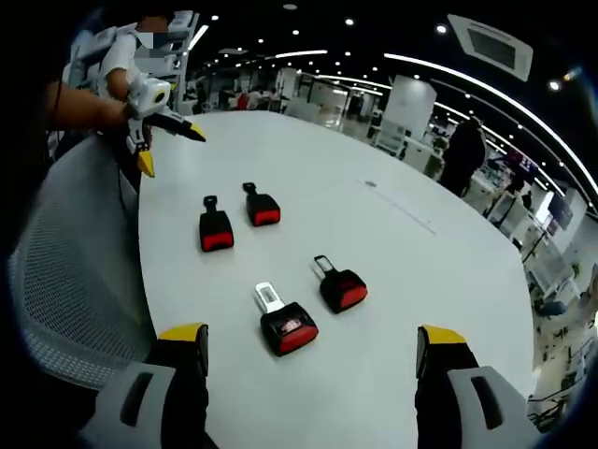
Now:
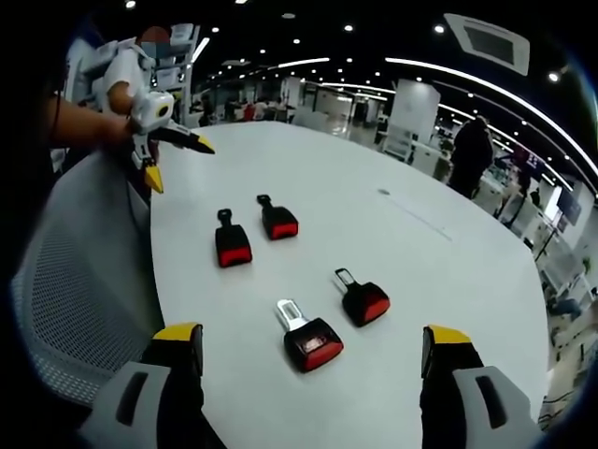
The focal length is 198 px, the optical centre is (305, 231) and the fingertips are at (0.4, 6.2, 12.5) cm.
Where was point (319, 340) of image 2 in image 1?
[294, 323]
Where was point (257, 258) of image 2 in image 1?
[239, 243]
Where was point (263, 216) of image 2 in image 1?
[247, 203]
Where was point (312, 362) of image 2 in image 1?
[287, 345]
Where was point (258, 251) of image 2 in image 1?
[240, 236]
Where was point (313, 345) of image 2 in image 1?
[288, 328]
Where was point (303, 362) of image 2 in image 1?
[278, 345]
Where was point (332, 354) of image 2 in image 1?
[307, 339]
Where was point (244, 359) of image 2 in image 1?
[221, 340]
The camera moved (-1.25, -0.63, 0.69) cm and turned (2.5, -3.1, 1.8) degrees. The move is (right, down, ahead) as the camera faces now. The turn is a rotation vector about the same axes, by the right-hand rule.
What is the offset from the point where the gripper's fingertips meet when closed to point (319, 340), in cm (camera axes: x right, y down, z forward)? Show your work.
Same point in image 1: (294, 323)
Lens distortion: too large to triangulate
Depth ≈ 17.9 cm
Right of the camera ≈ 1.4 cm
Down from the camera ≈ 11.0 cm
From the fingertips = (right, down, depth) - fingertips = (1.4, 11.0, 17.9) - (0.4, 6.2, 12.5) = (1.0, 4.8, 5.4) cm
If I closed now, would that point be between the fingertips? no
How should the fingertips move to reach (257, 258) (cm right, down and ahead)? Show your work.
Same point in image 1: (239, 243)
Lens distortion: small
Without the rotation = (239, 243) rotated by (-2.5, 3.1, -1.8) degrees = (251, 253)
Parallax in x = 251 - 257 = -6 px, too small to triangulate
Depth ≈ 29.8 cm
Right of the camera ≈ -7.4 cm
Down from the camera ≈ 4.2 cm
From the fingertips = (right, down, depth) - fingertips = (-7.4, 4.2, 29.8) - (0.4, 6.2, 12.5) = (-7.8, -2.0, 17.3) cm
If I closed now, would that point be between the fingertips? no
